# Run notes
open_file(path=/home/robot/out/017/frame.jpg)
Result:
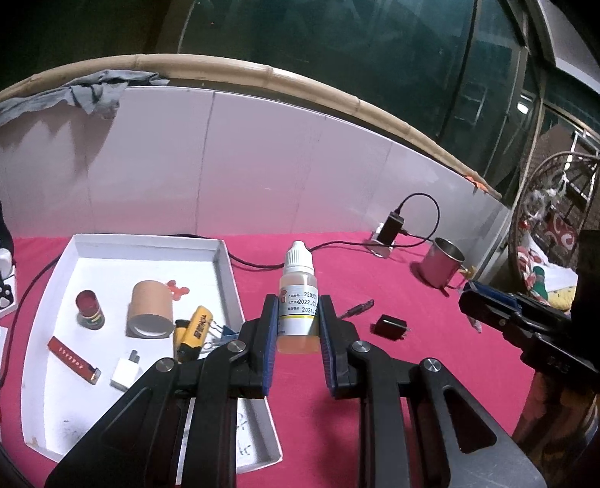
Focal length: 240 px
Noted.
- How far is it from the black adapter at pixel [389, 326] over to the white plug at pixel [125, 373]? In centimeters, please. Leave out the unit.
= 34.1
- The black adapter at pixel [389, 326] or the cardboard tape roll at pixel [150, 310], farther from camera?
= black adapter
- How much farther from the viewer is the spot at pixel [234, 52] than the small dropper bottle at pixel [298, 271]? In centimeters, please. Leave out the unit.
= 23.6
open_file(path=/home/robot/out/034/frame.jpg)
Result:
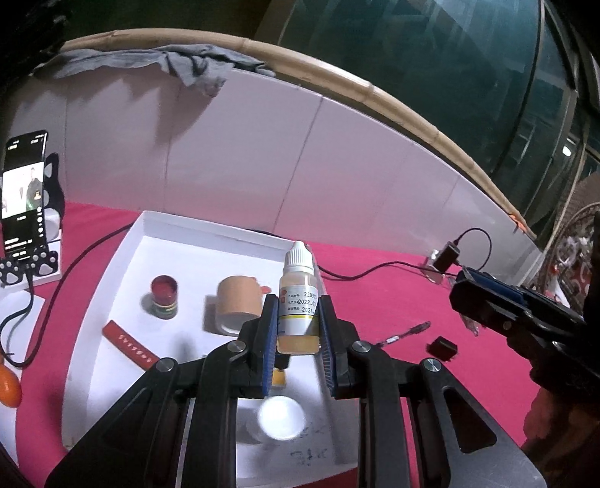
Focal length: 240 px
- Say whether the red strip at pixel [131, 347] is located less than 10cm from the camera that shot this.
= no
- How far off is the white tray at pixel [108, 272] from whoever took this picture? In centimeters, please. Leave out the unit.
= 18.3
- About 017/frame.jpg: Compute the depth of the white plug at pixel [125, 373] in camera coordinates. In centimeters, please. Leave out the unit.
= 15.5
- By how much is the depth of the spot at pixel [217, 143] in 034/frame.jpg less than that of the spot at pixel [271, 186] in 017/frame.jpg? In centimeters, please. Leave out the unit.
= 11.4
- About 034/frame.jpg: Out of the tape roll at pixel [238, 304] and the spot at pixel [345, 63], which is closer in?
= tape roll at pixel [238, 304]
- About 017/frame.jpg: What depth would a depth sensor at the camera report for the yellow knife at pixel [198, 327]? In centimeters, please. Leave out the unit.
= 22.8
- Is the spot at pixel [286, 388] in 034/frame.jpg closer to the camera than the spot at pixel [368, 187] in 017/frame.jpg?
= yes
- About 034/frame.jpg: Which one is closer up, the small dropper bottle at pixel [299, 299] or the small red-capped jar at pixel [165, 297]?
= small dropper bottle
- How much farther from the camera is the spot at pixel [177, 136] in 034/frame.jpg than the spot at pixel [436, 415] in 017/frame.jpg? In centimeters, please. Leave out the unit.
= 22.8
